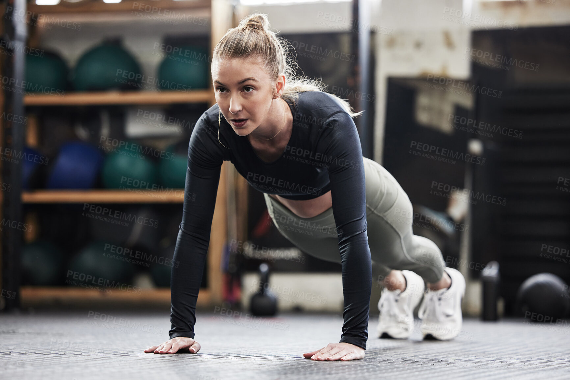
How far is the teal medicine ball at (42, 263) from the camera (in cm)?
721.5
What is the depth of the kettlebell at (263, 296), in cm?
644.1
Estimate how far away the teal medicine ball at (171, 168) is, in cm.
713.3
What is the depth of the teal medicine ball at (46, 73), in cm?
757.4
